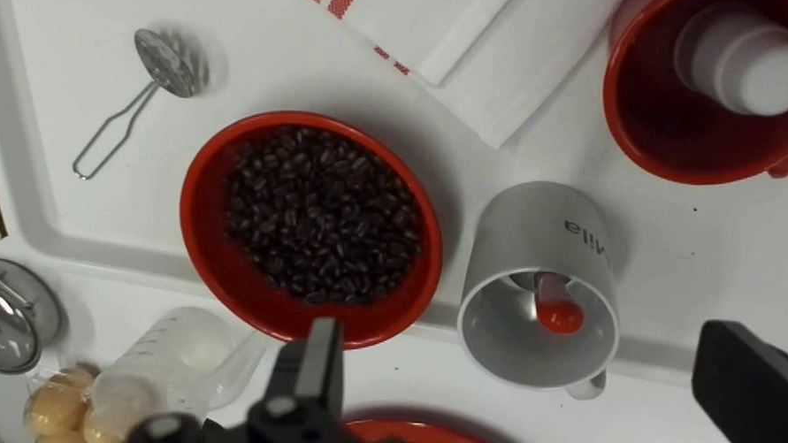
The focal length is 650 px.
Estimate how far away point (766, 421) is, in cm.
13.0
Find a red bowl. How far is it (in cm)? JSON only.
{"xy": [262, 304], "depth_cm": 43.7}
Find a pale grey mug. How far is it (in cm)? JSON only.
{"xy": [540, 229], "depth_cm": 34.6}
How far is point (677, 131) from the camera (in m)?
0.338
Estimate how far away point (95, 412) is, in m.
0.477
